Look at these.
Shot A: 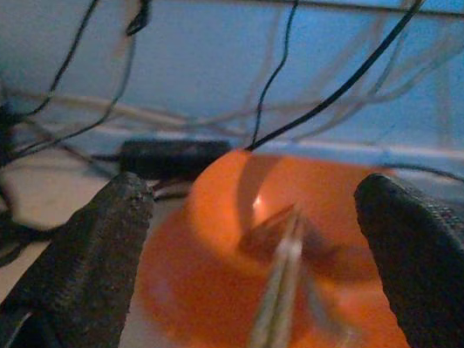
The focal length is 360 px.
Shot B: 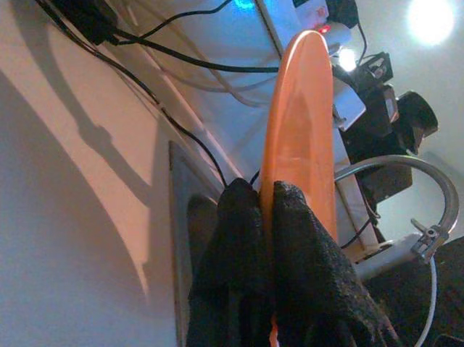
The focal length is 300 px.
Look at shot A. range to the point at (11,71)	16 inches
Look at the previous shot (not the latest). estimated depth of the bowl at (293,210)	13 inches
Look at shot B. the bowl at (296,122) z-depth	7 inches
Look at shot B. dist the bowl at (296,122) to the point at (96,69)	10 inches
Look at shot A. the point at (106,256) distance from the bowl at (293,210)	10 inches
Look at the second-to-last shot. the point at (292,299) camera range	7 inches
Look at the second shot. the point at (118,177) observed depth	10 inches
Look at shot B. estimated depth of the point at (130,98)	14 inches
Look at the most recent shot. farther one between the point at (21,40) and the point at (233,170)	The point at (233,170)
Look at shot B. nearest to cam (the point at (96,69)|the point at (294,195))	The point at (294,195)
